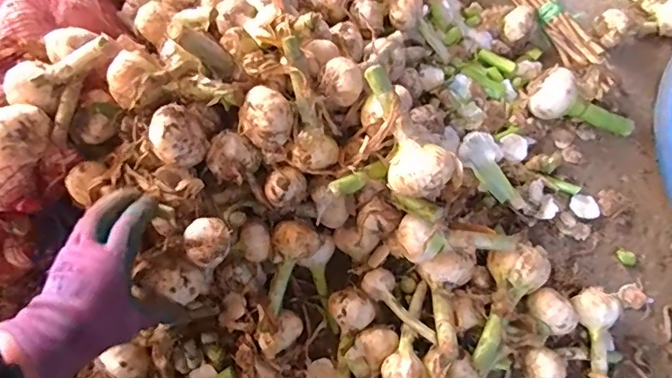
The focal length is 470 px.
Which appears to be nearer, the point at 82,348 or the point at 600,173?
the point at 82,348

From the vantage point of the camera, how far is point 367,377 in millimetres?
492

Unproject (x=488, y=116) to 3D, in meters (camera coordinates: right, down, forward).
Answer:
(0.202, -0.095, 0.622)

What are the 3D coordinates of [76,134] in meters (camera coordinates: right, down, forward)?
(-0.255, -0.054, 0.466)

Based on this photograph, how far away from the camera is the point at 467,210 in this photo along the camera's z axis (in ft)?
1.84

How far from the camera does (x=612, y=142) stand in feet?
2.07

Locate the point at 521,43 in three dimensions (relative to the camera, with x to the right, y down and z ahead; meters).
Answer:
(0.265, -0.207, 0.673)

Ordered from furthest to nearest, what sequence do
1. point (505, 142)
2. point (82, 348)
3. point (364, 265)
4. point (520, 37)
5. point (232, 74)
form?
point (520, 37) > point (505, 142) > point (364, 265) > point (232, 74) > point (82, 348)

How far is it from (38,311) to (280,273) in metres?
0.22

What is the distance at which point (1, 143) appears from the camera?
0.41 m

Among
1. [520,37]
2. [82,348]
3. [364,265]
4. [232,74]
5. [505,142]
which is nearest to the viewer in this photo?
[82,348]

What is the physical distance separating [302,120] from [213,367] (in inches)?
11.13

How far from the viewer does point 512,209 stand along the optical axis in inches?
22.49

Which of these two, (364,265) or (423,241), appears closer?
(423,241)

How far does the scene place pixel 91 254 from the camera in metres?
0.38

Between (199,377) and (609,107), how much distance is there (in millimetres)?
612

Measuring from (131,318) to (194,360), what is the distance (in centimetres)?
14.4

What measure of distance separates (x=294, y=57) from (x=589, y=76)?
0.42m

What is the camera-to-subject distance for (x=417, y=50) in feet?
2.03

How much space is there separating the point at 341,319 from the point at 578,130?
1.341 feet

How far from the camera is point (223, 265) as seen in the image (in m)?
0.51

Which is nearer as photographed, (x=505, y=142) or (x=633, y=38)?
(x=505, y=142)

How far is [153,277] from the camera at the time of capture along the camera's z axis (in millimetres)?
438
